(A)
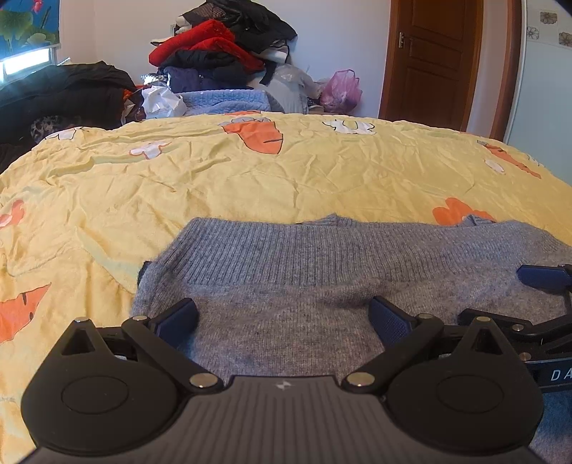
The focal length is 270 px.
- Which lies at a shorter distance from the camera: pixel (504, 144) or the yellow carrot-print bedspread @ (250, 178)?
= yellow carrot-print bedspread @ (250, 178)
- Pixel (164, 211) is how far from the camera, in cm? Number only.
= 21.9
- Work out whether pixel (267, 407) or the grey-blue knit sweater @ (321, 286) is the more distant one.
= grey-blue knit sweater @ (321, 286)
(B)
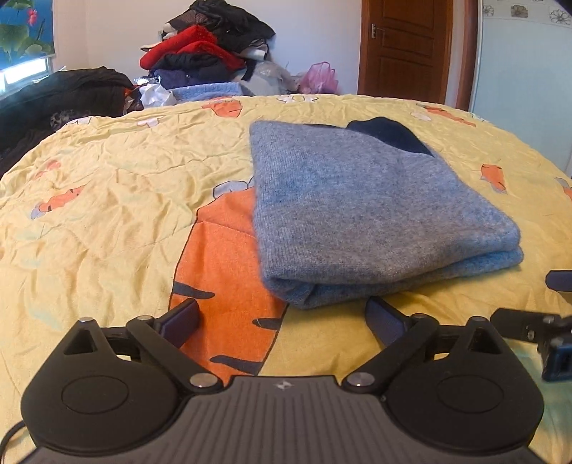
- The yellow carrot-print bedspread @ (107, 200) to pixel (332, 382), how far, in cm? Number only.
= 26.6
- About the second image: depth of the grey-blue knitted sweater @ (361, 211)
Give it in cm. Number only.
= 18.1
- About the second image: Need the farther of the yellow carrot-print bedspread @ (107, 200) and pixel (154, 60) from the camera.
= pixel (154, 60)
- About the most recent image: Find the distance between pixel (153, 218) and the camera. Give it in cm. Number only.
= 21.3
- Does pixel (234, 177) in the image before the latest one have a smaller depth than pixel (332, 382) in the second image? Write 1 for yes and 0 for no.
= 0
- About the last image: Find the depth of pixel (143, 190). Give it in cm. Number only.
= 24.8
